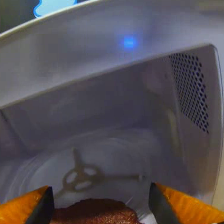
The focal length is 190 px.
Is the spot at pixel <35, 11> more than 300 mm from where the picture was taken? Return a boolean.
True
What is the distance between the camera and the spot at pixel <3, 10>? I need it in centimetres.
That's 39.1 cm.
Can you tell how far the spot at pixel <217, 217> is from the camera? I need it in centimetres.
About 8.2 cm from the camera.
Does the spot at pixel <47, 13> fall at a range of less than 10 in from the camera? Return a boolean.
False
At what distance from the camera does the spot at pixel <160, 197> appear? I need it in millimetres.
Depth: 122 mm.
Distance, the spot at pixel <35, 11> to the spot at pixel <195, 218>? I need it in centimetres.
Best guess: 55.0 cm.
